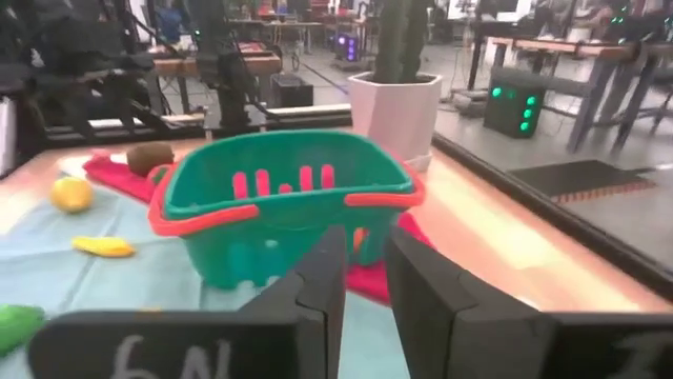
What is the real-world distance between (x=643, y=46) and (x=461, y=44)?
1990mm

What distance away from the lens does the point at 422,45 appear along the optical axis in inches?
19.13

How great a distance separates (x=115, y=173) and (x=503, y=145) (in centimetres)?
288.5

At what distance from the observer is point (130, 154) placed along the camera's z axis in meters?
0.518

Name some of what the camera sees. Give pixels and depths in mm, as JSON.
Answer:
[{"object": "tupperware", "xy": [284, 211], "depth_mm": 266}]

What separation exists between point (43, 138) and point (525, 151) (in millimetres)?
2941

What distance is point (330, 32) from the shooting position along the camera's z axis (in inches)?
174.37

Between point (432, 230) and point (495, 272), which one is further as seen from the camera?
point (432, 230)

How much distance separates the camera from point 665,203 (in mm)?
1946

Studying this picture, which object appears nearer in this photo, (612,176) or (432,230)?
(432,230)

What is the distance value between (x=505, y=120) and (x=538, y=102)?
11.56 inches

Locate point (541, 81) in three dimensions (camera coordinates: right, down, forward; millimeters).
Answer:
(1708, -850, 2794)

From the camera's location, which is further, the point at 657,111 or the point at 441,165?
the point at 657,111

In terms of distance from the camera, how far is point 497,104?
10.095 feet

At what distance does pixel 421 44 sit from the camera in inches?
19.06

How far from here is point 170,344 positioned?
0.034 metres

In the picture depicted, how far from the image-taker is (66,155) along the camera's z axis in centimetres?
61.0

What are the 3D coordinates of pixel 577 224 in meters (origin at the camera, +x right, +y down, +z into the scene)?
(0.277, 0.047, 0.383)
